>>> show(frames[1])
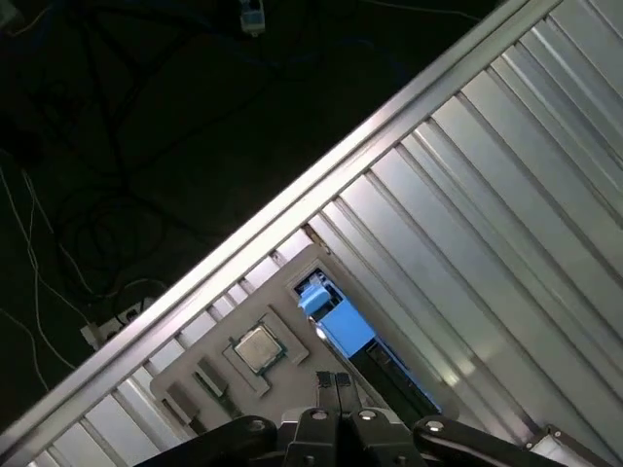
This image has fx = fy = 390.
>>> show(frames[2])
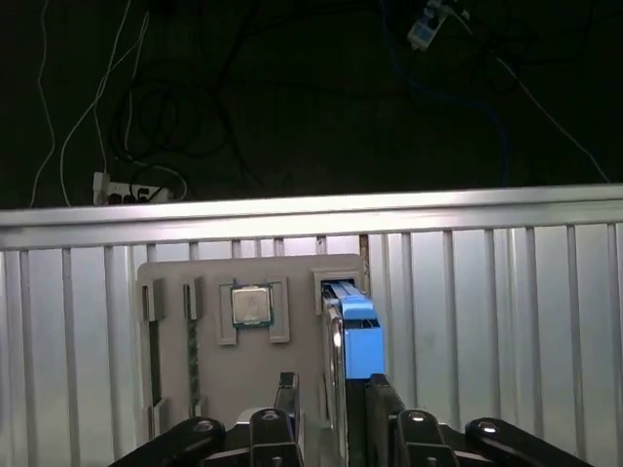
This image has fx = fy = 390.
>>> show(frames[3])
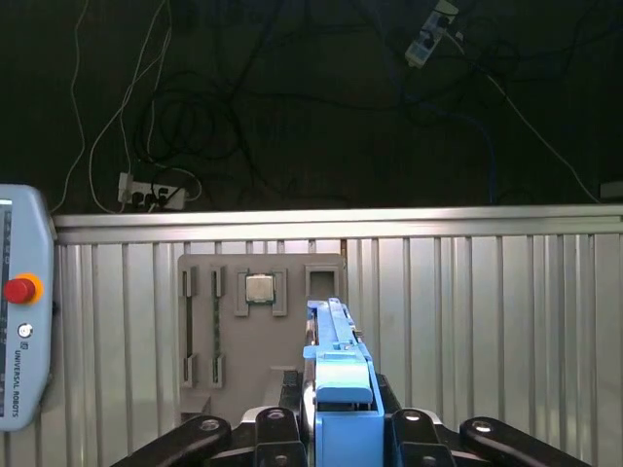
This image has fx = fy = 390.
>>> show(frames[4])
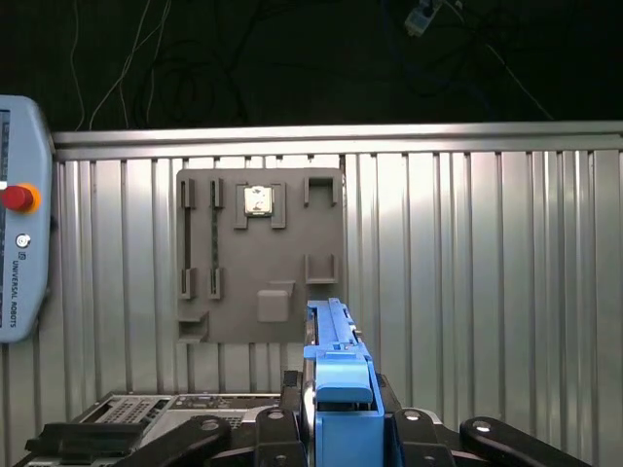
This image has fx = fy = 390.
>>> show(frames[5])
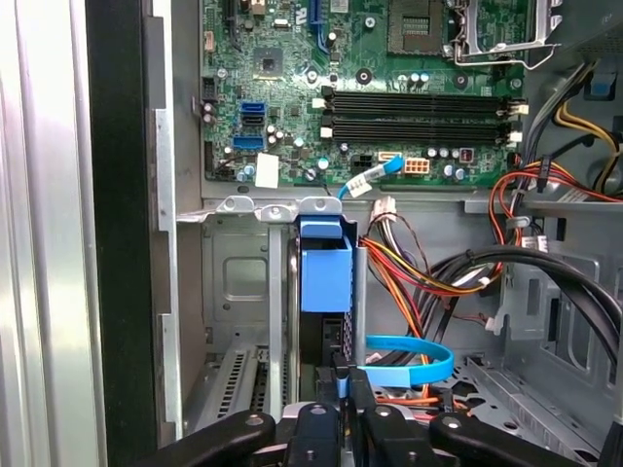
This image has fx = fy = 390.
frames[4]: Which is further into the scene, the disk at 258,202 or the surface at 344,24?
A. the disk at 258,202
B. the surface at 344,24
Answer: B.
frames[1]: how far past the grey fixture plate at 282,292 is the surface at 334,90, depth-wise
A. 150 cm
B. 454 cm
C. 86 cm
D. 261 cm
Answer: C.
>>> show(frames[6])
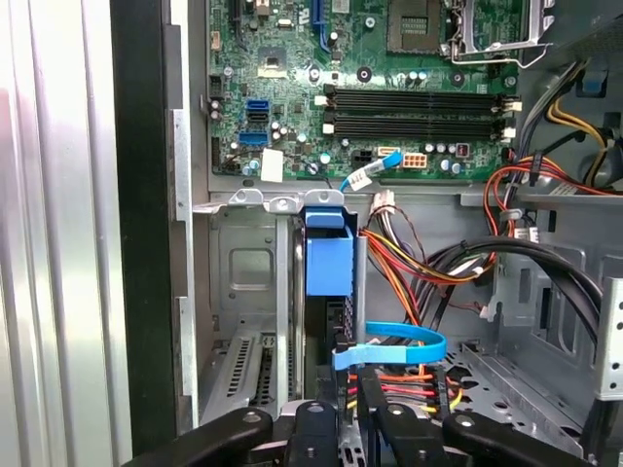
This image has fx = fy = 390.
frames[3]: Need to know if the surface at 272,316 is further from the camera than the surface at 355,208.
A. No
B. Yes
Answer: A.
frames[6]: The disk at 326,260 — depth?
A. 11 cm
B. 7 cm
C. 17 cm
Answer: C.
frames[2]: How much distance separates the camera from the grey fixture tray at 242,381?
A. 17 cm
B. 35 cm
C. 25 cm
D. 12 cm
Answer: B.
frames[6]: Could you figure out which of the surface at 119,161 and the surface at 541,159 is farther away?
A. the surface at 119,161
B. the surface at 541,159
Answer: B.
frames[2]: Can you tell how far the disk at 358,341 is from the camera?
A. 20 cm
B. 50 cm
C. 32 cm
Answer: A.
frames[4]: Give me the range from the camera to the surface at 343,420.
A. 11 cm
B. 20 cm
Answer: A.
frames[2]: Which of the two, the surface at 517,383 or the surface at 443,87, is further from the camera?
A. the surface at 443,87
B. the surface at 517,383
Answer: A.
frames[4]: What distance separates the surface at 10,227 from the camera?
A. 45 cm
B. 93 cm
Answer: A.
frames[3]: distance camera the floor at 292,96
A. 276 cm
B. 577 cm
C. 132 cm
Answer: C.
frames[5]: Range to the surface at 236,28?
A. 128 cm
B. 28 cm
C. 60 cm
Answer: B.
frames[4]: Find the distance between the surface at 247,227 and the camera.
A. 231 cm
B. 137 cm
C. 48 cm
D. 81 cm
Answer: C.
